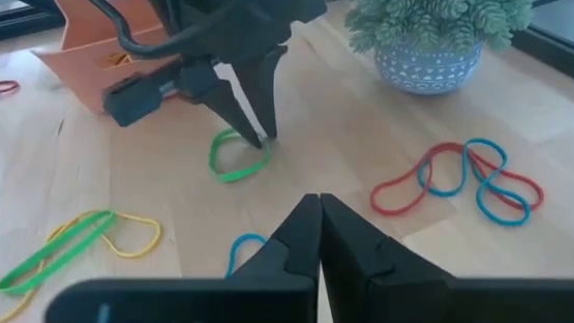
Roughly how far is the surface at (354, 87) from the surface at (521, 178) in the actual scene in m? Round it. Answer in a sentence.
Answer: The actual distance between the surface at (354, 87) and the surface at (521, 178) is close to 0.17 m.
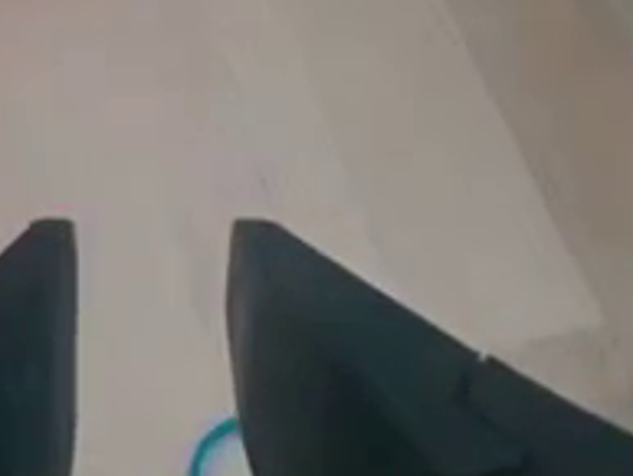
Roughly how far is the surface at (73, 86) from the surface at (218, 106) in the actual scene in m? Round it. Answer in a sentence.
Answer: The actual distance between the surface at (73, 86) and the surface at (218, 106) is close to 0.04 m.
